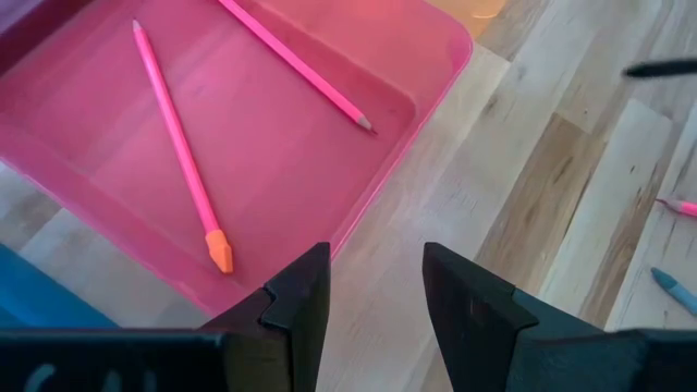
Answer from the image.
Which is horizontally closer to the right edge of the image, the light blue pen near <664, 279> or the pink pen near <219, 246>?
the light blue pen

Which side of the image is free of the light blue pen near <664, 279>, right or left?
left

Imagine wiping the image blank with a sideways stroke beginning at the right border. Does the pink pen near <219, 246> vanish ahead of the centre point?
no

